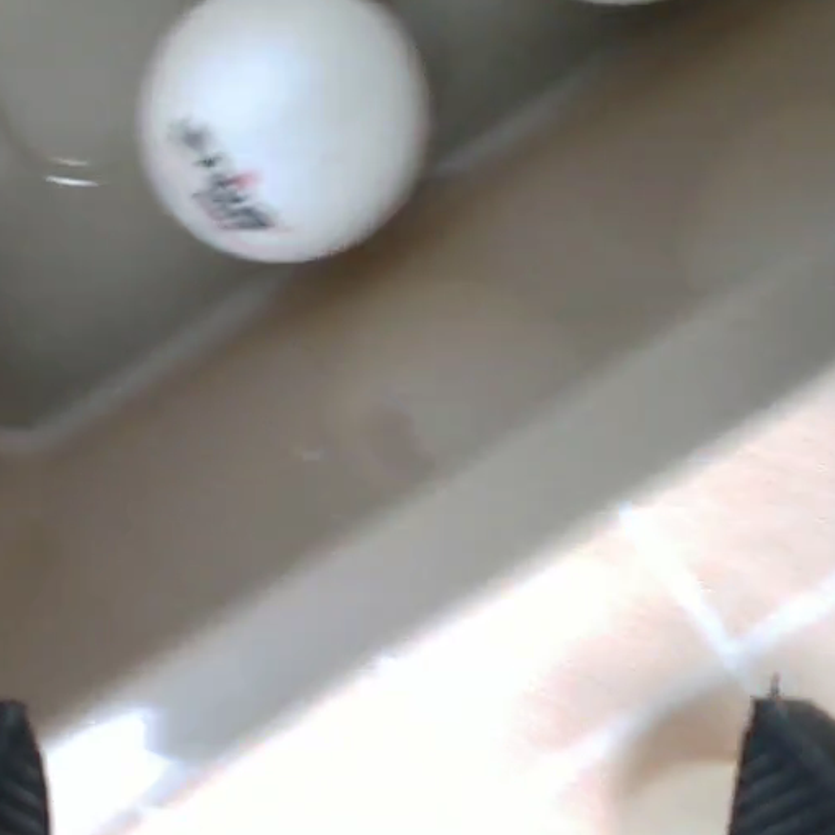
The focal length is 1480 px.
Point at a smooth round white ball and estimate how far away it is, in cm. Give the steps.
Position in the image: (287, 92)
Edge pixels: (139, 117), (428, 117)
Size in pixels = 428 - 139 = 289 px
True size ≈ 4.1 cm
Distance = focal length · true size / size in pixels = 1480 · 4.1 / 289 = 21.0 cm
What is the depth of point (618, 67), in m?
0.228
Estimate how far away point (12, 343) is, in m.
0.233
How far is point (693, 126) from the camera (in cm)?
19.8
